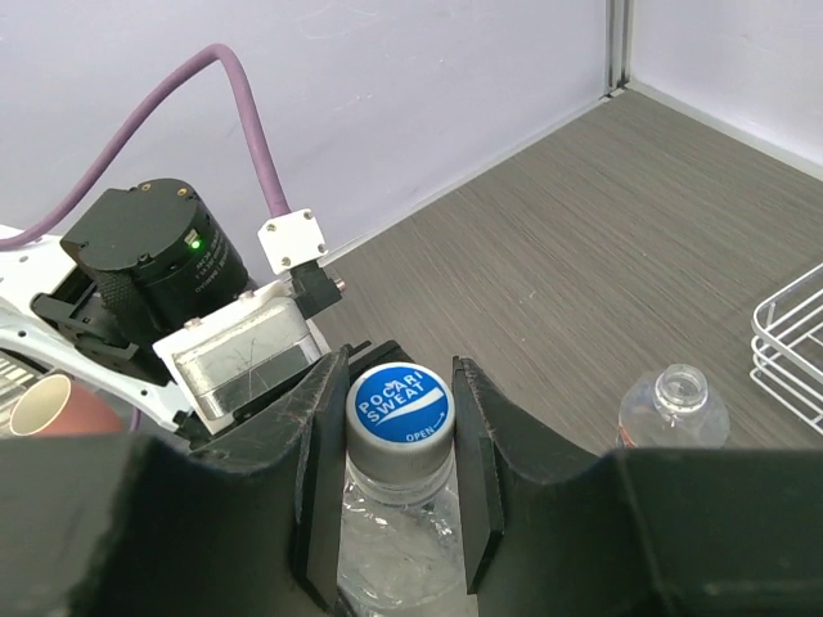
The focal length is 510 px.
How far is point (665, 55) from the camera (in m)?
0.764
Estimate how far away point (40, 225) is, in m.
0.334
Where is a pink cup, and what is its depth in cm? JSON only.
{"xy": [55, 408], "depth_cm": 63.2}
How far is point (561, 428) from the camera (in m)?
0.518
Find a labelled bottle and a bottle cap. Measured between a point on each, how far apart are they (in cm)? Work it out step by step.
Labelled bottle: at (670, 410), depth ~ 32.8 cm
Bottle cap: at (399, 404), depth ~ 12.8 cm
Gap in the image plane ~ 17.8 cm
Depth gap = 32.8 - 12.8 = 20.0 cm
Straight-line distance = sqrt(gap in the image plane**2 + depth gap**2) = sqrt(17.8**2 + 20.0**2) = 26.8 cm
